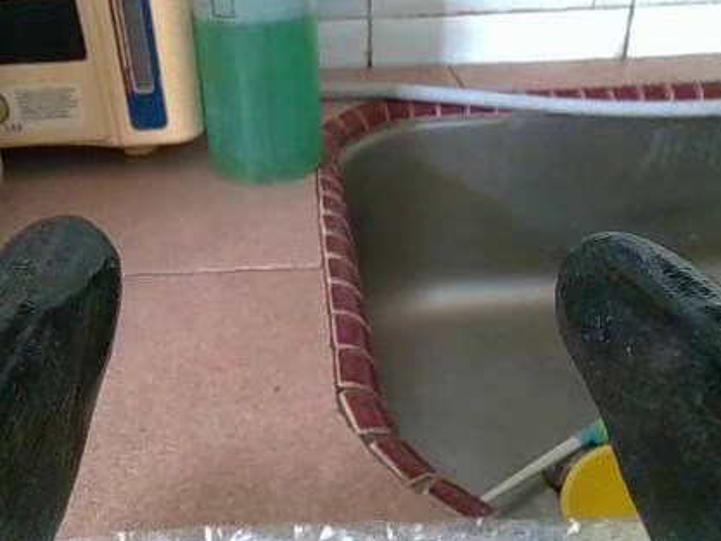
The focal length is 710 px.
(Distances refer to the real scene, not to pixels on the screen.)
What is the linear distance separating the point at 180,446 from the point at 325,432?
0.143 ft

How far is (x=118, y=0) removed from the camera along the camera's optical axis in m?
0.301

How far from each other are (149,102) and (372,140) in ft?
0.501

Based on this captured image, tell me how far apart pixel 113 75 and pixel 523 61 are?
32.2cm

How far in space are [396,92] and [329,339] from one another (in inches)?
9.64

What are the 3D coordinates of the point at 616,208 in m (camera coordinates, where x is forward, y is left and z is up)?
(0.499, -0.177, 0.044)

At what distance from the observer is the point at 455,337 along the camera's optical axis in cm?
49.2

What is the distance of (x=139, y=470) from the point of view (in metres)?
0.199

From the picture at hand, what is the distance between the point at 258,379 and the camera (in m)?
0.232

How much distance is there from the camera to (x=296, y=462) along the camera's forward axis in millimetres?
203

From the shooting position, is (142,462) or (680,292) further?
(142,462)

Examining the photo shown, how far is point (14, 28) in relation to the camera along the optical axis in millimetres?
302

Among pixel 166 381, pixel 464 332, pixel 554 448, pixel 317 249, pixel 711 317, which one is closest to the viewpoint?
pixel 711 317

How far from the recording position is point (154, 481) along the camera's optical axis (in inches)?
7.72

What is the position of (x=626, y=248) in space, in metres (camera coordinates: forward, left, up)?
(0.097, -0.036, 0.003)

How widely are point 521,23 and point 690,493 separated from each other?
48.5 cm

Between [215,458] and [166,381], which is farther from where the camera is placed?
[166,381]

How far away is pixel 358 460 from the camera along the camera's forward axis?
20.5 centimetres

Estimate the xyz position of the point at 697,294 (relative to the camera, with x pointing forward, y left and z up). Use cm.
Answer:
(8.4, -3.9, -0.3)

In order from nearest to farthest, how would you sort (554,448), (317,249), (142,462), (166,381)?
1. (142,462)
2. (166,381)
3. (317,249)
4. (554,448)

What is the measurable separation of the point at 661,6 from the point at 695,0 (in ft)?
0.083

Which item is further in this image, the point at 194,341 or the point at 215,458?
the point at 194,341

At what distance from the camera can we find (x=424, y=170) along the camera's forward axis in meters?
0.460
